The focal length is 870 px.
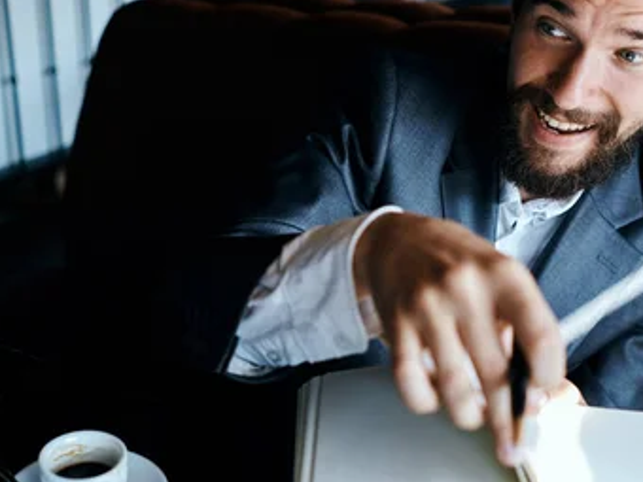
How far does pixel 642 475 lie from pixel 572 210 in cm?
59

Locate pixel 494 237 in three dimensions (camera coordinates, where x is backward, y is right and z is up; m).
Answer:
(-1.30, 0.25, 0.00)

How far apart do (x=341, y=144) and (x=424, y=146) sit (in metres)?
0.12

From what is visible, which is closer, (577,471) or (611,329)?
(577,471)

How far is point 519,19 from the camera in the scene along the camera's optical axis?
129 centimetres

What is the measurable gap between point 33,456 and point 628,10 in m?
0.91

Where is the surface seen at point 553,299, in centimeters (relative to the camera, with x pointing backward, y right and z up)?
(-130, 34, -9)

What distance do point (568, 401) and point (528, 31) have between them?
53 centimetres

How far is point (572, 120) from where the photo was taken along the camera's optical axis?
123 cm

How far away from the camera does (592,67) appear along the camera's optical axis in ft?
3.96

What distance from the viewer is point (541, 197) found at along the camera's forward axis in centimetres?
130

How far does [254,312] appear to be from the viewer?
2.97 ft

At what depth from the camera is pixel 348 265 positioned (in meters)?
0.81

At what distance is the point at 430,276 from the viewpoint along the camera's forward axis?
69cm

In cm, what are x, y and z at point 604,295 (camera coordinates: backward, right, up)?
(-133, 42, -8)

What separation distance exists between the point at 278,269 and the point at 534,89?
0.55 m

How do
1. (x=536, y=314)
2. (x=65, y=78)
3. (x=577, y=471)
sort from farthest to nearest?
1. (x=65, y=78)
2. (x=577, y=471)
3. (x=536, y=314)

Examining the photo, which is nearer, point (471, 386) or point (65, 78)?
point (471, 386)

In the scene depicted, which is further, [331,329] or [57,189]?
[57,189]

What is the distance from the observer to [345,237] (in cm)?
82

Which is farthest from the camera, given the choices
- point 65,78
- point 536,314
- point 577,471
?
point 65,78

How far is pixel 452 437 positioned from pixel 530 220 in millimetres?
622

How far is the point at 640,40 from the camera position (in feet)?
3.89
